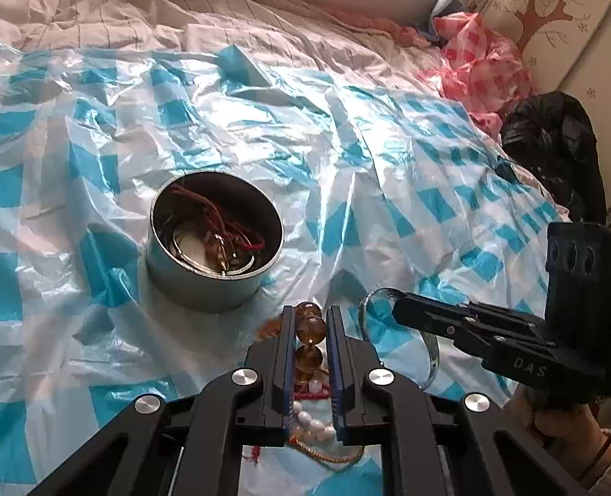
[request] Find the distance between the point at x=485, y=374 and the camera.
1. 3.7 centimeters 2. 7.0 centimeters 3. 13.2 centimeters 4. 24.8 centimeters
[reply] 4. 24.8 centimeters
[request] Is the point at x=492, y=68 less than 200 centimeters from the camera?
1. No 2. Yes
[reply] 2. Yes
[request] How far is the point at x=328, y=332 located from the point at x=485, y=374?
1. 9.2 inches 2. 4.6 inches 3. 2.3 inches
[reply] 1. 9.2 inches
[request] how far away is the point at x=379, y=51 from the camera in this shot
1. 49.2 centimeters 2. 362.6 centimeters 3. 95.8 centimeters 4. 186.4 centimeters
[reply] 3. 95.8 centimeters
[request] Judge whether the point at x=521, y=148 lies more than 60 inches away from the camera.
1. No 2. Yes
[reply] 1. No
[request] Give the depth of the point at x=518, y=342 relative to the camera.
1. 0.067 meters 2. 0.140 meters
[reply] 2. 0.140 meters
